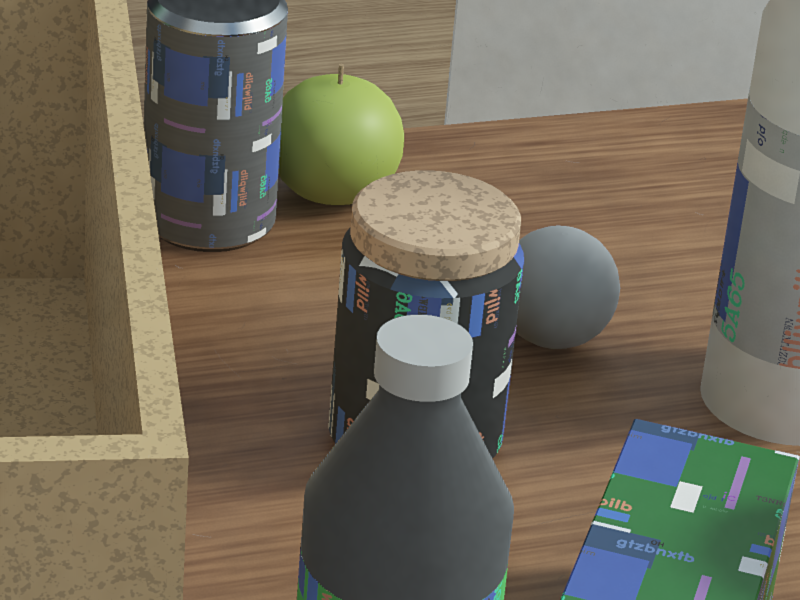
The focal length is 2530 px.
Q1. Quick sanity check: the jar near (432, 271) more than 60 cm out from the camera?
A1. Yes.

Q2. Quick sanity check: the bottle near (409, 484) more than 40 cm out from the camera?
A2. Yes.

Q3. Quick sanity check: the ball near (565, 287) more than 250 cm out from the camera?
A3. No.

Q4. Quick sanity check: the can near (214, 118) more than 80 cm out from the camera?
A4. Yes.

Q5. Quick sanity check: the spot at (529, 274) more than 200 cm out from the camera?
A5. No.

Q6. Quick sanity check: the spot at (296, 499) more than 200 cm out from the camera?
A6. No.

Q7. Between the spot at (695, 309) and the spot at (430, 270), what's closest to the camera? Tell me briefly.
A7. Pretty sure it's the spot at (430, 270).

